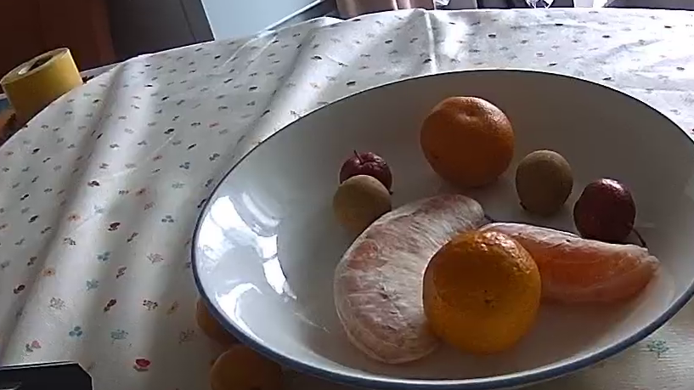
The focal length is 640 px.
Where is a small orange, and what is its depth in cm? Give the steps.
Position in the image: (481, 289)
Opposite edges: (482, 230), (482, 353)
Span in pixels = 353 − 230 = 123 px
Real span ≈ 3.9 cm
Distance from the camera = focal length × real span / span in pixels = 640 × 3.9 / 123 = 20.3 cm
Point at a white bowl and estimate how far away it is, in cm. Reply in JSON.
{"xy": [268, 247], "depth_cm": 27.1}
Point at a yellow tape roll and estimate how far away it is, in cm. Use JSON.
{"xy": [32, 86], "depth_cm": 57.5}
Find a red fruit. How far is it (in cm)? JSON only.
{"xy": [603, 212], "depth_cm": 21.9}
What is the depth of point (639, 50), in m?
0.372
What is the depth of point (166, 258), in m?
0.317
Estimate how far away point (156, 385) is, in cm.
24.6
